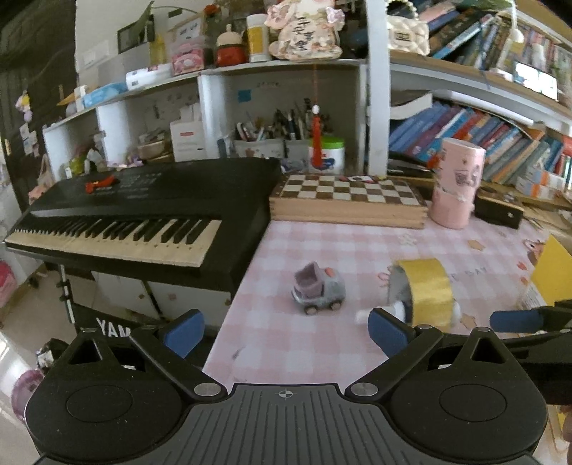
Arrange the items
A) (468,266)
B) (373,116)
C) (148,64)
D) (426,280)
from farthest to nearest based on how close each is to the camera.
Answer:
(148,64)
(373,116)
(468,266)
(426,280)

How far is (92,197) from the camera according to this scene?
1.874ft

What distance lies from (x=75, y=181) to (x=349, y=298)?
93.0 centimetres

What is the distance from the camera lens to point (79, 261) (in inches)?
16.94

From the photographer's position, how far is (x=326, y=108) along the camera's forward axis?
28.46 inches

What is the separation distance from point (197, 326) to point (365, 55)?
61.9cm

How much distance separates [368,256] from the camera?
0.387 m

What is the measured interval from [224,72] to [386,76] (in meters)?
0.393

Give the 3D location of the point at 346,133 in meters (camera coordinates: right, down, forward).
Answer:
(0.175, -0.339, 0.742)

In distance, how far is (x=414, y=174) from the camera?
567 millimetres

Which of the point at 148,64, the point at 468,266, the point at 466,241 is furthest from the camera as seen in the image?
the point at 148,64

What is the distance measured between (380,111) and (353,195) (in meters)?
0.199

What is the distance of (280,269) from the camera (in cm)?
37.3

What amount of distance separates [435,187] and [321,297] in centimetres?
34.2

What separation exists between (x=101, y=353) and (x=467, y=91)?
2.792 ft

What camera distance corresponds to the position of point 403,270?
25.5 centimetres

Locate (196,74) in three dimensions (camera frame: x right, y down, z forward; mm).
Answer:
(-227, -427, 538)

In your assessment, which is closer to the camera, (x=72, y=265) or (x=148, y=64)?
(x=72, y=265)

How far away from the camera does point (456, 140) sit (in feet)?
1.318

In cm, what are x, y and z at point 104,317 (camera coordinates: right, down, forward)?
(-65.9, 25.4, 77.4)

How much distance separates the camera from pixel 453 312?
243mm

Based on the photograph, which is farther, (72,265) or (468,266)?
(72,265)

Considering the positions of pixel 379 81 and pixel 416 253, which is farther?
pixel 379 81
